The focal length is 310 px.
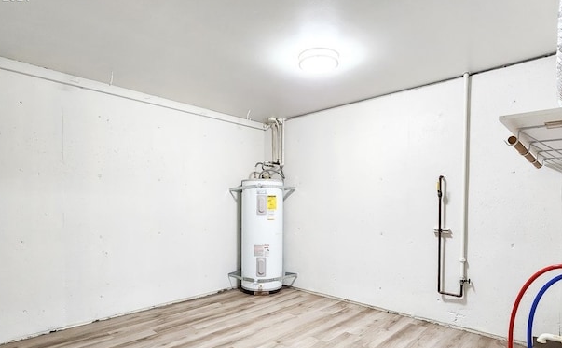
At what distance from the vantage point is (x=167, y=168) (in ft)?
11.0

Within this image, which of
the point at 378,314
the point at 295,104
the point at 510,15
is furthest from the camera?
the point at 295,104

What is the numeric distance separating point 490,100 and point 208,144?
9.36 feet

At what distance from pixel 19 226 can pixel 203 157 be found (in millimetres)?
1780

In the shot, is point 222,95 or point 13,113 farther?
point 222,95

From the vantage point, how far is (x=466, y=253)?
8.50 ft

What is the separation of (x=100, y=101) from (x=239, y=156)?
168 centimetres

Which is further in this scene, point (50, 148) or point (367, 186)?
point (367, 186)

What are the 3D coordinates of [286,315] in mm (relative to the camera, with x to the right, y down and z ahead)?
(53, 1327, 2951)

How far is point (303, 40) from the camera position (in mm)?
2108

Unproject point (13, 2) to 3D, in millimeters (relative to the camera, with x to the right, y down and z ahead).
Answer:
(-1468, -942, 1743)

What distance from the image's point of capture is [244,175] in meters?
4.16

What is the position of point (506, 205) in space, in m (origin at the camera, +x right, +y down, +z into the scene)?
(1.75, 0.25, 2.43)

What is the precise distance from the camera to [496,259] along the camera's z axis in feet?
8.05

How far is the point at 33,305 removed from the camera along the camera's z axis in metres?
2.49

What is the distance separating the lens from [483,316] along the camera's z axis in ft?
8.20

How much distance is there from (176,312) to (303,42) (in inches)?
106

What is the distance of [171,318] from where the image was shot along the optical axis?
288cm

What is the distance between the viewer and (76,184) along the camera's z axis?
2756mm

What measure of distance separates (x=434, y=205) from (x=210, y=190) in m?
2.41

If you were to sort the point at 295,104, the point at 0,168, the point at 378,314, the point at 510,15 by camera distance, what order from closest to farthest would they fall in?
the point at 510,15 → the point at 0,168 → the point at 378,314 → the point at 295,104

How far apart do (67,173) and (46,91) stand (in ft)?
2.26
